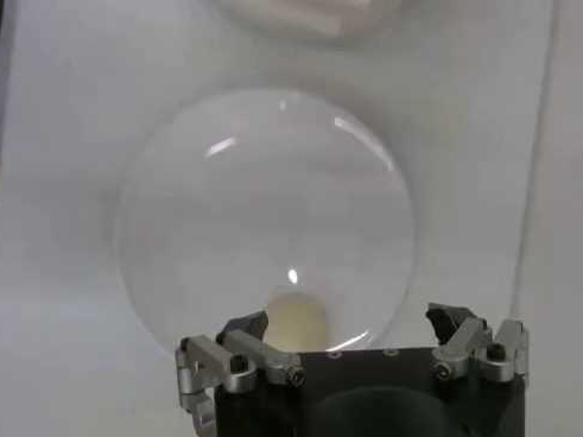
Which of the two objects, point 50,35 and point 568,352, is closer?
point 50,35

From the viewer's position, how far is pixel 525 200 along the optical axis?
50.7 centimetres

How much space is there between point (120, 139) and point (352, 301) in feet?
1.023

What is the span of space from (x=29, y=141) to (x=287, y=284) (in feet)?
0.980

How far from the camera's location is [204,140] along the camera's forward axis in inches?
16.99

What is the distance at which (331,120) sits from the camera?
0.456 m

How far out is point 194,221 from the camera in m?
0.435

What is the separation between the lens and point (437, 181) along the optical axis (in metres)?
0.486

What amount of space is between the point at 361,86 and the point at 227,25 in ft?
0.539

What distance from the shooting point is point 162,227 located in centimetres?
42.9

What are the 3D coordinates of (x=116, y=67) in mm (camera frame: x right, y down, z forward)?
(-177, -155, 419)

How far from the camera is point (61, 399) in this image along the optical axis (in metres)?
0.423

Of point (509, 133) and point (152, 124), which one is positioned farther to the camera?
point (509, 133)

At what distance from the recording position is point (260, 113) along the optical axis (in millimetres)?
442

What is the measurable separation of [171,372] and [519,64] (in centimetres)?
58.1

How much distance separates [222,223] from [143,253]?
0.087 meters

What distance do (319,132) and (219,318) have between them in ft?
0.788

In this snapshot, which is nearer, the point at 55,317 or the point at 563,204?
the point at 55,317

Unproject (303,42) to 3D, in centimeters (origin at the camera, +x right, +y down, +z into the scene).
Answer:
(1.4, -20.2, 45.2)

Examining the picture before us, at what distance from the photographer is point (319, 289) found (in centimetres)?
46.2

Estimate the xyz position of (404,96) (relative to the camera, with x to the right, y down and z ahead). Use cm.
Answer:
(14.0, -15.1, 47.5)
